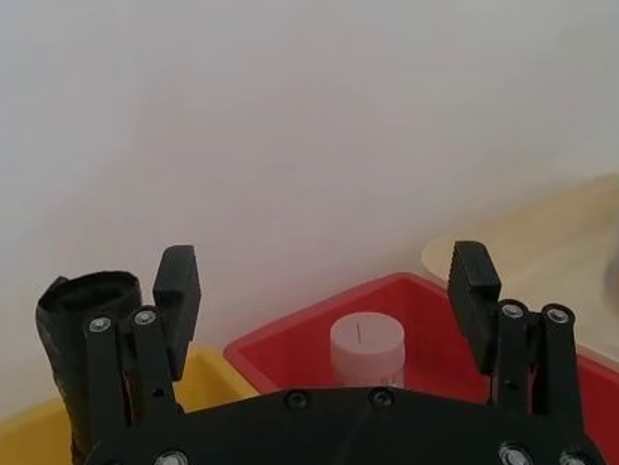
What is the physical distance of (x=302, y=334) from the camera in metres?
0.468

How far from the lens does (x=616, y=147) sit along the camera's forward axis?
2.294ft

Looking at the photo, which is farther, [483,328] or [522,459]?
[483,328]

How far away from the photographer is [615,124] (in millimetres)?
682

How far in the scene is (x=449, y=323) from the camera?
1.598ft

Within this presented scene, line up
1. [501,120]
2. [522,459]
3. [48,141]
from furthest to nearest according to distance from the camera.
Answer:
[501,120], [48,141], [522,459]

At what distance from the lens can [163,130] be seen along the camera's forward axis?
397mm

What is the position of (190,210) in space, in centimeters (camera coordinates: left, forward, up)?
(8.6, 42.4, 1.6)

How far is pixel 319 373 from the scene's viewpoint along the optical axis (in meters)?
0.486

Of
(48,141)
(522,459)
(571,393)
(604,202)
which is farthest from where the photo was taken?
(604,202)

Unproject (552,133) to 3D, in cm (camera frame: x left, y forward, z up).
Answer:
(-26.0, 62.7, 10.6)

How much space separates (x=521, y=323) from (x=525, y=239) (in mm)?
521

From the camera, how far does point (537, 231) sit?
0.649 metres

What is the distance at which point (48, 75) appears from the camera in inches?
13.62

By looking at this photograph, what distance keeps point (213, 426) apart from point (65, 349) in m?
0.193

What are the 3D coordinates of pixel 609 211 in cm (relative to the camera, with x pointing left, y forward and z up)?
(-36.9, 72.2, 2.6)

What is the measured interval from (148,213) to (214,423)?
1.025 feet

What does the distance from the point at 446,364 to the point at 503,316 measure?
1.193 ft

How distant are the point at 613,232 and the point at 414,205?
33.3cm

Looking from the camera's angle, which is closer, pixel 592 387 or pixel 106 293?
pixel 106 293

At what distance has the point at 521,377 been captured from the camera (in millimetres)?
141

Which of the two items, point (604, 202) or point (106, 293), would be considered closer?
point (106, 293)

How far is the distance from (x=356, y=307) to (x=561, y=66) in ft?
1.095
